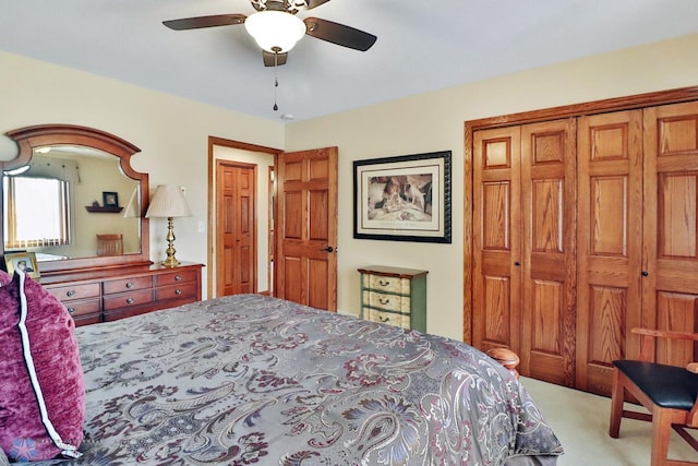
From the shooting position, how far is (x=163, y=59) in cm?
269

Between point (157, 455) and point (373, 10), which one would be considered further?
point (373, 10)

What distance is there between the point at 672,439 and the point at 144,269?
3.84m

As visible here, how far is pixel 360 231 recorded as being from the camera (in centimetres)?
392

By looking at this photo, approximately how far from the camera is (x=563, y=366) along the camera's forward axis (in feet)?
9.09

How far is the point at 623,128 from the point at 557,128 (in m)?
0.41

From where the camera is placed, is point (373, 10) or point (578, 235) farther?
point (578, 235)

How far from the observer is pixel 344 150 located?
4.04 m

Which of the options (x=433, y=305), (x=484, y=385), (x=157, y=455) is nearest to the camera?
(x=157, y=455)

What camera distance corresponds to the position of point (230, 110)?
3975 millimetres

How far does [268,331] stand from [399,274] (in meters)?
1.83

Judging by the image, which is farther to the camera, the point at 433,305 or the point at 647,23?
the point at 433,305

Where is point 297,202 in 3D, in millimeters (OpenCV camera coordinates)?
(-633, -373, 4395)

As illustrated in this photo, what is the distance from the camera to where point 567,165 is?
8.93ft

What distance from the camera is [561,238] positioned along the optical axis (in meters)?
2.78

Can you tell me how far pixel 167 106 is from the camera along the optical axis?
3445 mm

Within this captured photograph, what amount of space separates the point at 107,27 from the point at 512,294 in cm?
346

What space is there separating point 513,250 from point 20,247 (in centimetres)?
379

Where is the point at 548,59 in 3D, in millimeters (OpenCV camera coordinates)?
(1498, -1305, 2707)

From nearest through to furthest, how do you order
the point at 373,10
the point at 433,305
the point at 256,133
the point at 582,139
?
the point at 373,10 < the point at 582,139 < the point at 433,305 < the point at 256,133

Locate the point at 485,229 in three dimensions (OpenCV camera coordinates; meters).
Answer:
(1.19, -0.03, 3.13)

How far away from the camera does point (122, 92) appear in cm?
313

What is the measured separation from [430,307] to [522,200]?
1272mm
